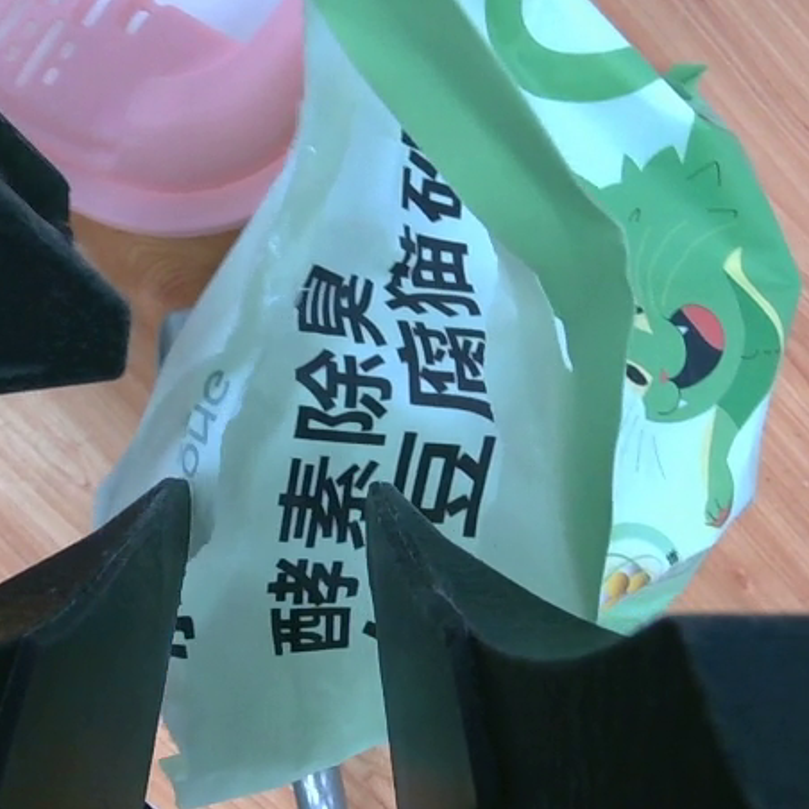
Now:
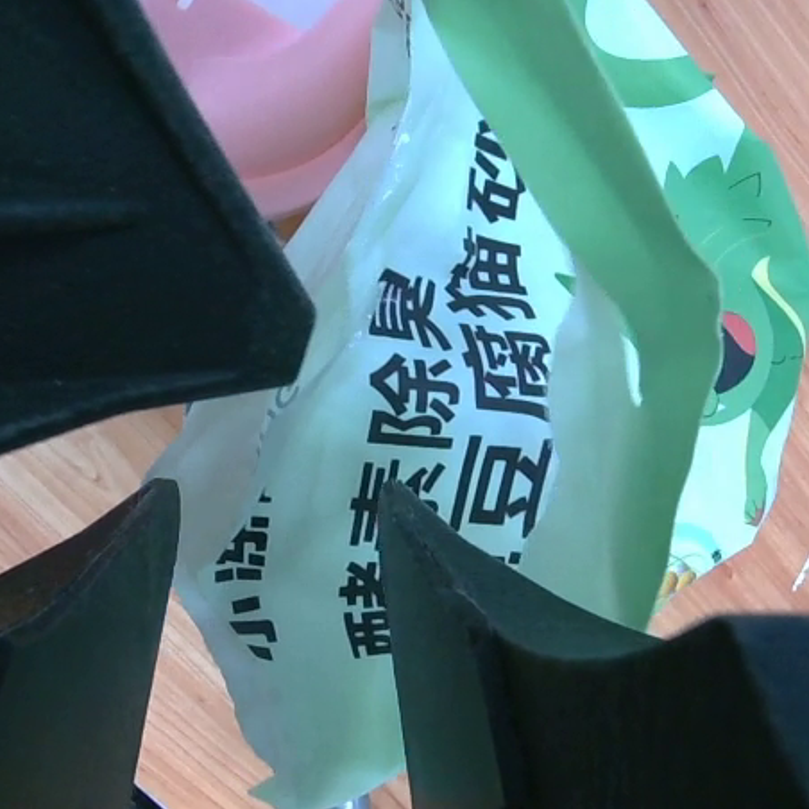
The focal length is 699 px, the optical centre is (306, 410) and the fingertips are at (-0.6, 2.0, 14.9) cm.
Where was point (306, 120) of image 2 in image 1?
[251, 131]
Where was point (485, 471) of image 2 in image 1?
[423, 468]
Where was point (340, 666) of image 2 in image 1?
[261, 664]
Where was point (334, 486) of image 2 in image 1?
[260, 482]
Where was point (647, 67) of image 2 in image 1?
[584, 60]
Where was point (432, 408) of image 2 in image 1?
[362, 404]
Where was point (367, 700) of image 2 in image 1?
[289, 698]
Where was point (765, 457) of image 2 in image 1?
[732, 455]
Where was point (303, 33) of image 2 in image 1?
[242, 47]
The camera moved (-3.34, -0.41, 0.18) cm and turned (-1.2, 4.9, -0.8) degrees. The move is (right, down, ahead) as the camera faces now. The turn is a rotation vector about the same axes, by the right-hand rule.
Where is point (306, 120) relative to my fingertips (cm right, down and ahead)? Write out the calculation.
In image 1: (251, 131)
Lens distortion: small
Corrected for the turn = (251, 131) rotated by (1.2, -4.9, 0.8) degrees = (194, 110)
Disparity in x = 194 − 306 = -112 px
Pixels from centre = 194 − 306 = -112 px
Depth = (focal length × move right − pixels from centre × move ahead) / disparity = (699 × (-3.34) − (-112) × 0.18) / (-112) = (-2334.66 − (-20.16)) / (-112) = -2314.5 / (-112) = 20.7 cm
Right of the camera = (x − centre x) × depth / focal length = (306 − 306) × 20.7 / 699 = 0.0 cm
Down from the camera = (y − centre y) × depth / focal length = (120 − 410) × 20.7 / 699 = -8.6 cm
Offset = (right, down, depth) − fingertips = (0.0, -8.6, 20.7) − (-0.6, 2.0, 14.9) = (0.6, -10.6, 5.8) cm
Is that point where the fingertips would close? no
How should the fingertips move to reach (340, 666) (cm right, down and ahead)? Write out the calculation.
In image 1: (261, 664)
Lens distortion: small
Corrected for the turn = (261, 664) rotated by (1.2, -4.9, 0.8) degrees = (198, 649)
Disparity in x = 198 − 340 = -142 px
Pixels from centre = 198 − 306 = -108 px
Depth = (focal length × move right − pixels from centre × move ahead) / disparity = (699 × (-3.34) − (-108) × 0.18) / (-142) = (-2334.66 − (-19.44)) / (-142) = -2315.22 / (-142) = 16.3 cm
Right of the camera = (x − centre x) × depth / focal length = (340 − 306) × 16.3 / 699 = 0.8 cm
Down from the camera = (y − centre y) × depth / focal length = (666 − 410) × 16.3 / 699 = 6.0 cm
Offset = (right, down, depth) − fingertips = (0.8, 6.0, 16.3) − (-0.6, 2.0, 14.9) = (1.4, 4.0, 1.4) cm
Is that point where the fingertips would close? no
